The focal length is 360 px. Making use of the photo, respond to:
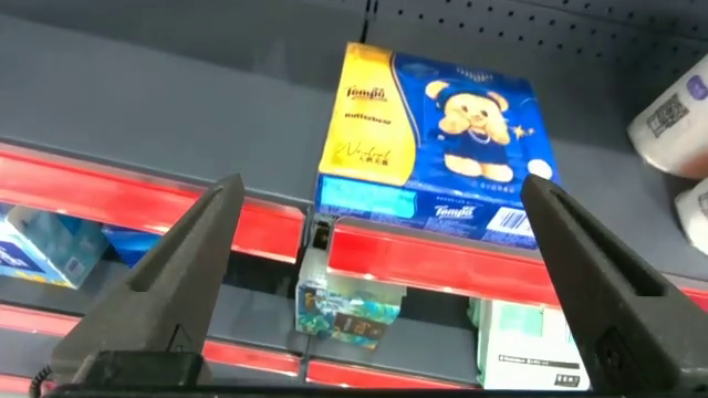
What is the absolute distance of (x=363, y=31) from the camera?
0.408 meters

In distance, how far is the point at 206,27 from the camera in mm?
365

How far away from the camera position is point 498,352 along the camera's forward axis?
0.588 meters

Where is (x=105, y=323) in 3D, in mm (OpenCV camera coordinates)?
(-47, 24, 69)

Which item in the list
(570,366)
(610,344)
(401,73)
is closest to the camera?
(610,344)

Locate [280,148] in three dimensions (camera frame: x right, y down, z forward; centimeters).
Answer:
(-5.7, -3.9, 28.2)

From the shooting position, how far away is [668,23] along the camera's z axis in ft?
1.353

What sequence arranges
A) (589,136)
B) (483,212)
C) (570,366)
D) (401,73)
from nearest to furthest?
(483,212) → (401,73) → (589,136) → (570,366)

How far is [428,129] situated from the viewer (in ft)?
0.803

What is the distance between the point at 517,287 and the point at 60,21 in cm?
46.0

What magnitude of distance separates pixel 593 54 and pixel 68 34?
558mm

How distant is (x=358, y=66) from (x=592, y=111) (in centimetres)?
27.1

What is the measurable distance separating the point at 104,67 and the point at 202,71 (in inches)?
3.08

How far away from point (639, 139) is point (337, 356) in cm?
49.8

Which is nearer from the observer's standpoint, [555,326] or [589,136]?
[589,136]

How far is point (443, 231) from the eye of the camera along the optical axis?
24.9 centimetres

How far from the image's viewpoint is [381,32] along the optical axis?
414 mm

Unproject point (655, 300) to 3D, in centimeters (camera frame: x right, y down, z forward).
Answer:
(6.2, 2.1, 7.5)

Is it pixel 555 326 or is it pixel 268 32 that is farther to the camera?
pixel 555 326

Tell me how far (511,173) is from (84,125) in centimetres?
30.2

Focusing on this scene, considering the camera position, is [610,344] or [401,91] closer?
[610,344]

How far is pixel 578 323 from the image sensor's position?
0.302 feet

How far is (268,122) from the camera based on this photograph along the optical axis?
0.297m
